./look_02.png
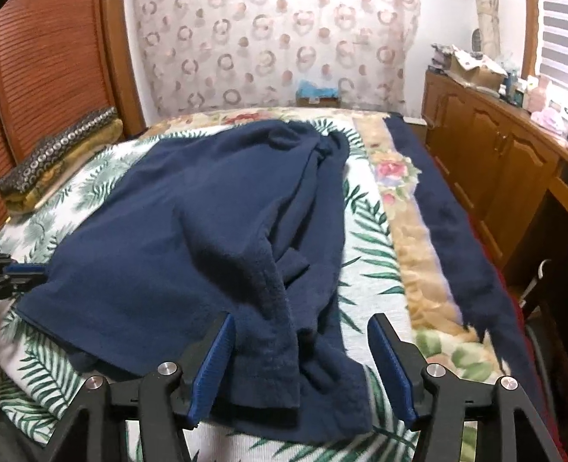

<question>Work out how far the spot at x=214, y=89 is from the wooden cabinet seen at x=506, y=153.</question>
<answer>210.8 cm</answer>
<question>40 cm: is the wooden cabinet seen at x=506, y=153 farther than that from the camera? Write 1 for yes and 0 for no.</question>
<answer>1</answer>
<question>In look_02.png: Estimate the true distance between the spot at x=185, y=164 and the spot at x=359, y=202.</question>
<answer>20.4 cm</answer>
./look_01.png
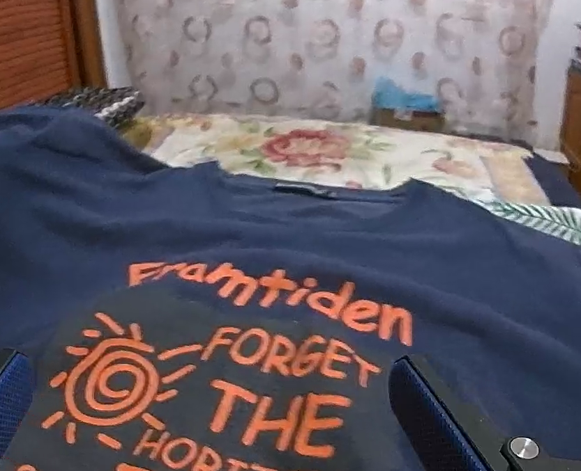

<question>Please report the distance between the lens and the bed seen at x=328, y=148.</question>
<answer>126.9 cm</answer>
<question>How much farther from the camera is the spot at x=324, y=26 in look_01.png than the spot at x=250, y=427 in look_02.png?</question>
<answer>179.2 cm</answer>
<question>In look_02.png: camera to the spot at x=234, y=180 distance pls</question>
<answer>21.5 cm</answer>
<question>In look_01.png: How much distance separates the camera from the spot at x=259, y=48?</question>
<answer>199.6 cm</answer>
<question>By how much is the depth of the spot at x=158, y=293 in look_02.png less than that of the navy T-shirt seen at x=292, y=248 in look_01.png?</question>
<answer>16.1 cm</answer>
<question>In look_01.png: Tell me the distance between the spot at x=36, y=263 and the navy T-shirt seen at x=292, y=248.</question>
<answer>17.9 cm</answer>
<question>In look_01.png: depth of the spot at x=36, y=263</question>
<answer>26.0 cm</answer>
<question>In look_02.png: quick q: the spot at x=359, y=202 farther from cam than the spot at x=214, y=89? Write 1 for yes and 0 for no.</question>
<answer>0</answer>
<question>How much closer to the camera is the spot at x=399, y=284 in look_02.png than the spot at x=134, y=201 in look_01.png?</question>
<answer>18.1 cm</answer>
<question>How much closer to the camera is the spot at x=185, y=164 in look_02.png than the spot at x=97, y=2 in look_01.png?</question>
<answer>162.1 cm</answer>
